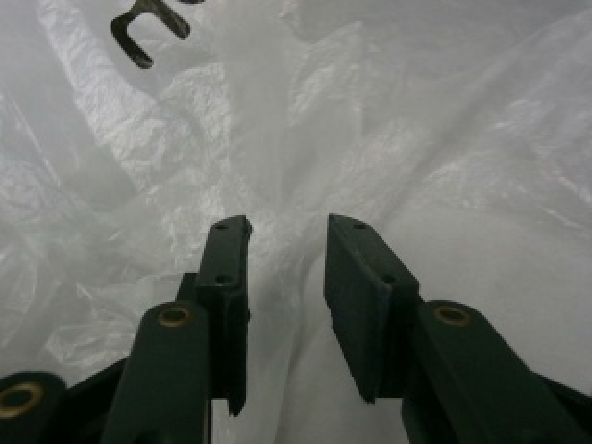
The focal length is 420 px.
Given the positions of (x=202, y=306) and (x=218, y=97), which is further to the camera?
(x=218, y=97)

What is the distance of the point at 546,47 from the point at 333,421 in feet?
0.461

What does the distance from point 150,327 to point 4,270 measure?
94 mm

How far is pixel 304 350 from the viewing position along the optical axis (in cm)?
11.7

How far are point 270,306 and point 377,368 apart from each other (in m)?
0.050

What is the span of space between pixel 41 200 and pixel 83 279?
0.032m

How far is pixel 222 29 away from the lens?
0.155 m

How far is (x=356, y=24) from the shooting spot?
15.9 cm

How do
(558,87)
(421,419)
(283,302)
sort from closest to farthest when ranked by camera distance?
(421,419) → (283,302) → (558,87)

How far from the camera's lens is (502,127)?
14.0 cm

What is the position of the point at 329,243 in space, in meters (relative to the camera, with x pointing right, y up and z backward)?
(0.008, -0.005, -0.099)

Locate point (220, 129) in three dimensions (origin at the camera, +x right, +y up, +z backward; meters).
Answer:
(-0.026, 0.032, -0.143)

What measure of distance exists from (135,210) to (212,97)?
0.049 m

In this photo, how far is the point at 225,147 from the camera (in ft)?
0.462

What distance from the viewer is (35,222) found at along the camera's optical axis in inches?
5.10

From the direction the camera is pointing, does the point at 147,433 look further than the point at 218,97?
No

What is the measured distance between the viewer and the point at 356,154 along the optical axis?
0.458ft

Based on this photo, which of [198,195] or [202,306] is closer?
[202,306]

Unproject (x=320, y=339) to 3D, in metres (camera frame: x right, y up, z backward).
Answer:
(0.006, -0.033, -0.119)

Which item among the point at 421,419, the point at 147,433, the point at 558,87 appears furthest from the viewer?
the point at 558,87

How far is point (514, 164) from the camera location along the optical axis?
0.444 ft

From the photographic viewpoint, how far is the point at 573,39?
0.151 m

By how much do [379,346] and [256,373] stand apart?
5.2 centimetres
